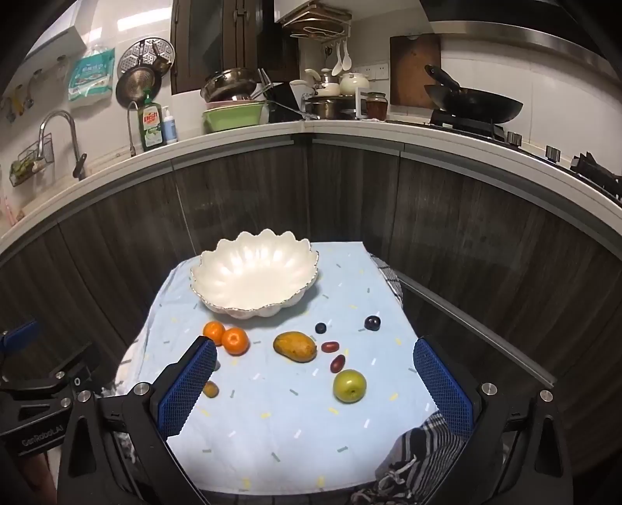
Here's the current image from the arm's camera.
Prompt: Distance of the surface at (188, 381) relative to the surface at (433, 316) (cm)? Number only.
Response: 62.9

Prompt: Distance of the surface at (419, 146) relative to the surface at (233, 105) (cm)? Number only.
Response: 74.7

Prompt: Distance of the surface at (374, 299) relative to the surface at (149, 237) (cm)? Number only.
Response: 63.1

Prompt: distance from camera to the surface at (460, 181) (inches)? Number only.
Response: 15.4

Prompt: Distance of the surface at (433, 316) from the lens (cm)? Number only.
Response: 57.9

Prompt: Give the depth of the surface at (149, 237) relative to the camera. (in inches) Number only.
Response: 22.7

